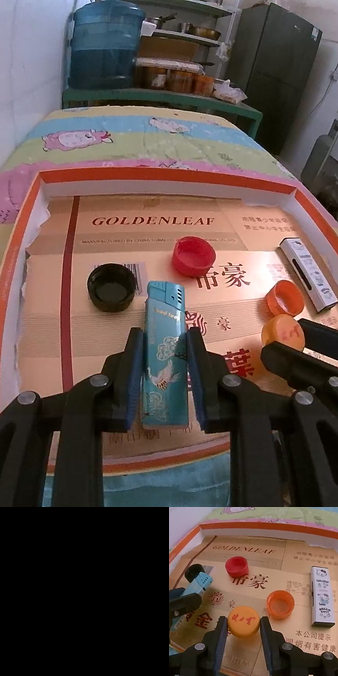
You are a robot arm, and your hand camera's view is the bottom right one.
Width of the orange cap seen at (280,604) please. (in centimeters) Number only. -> 2.9
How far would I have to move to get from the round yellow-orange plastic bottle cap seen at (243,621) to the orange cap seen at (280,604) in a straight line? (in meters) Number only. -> 0.050
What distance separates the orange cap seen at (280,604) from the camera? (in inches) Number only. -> 5.6
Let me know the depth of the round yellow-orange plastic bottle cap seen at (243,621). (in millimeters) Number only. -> 115
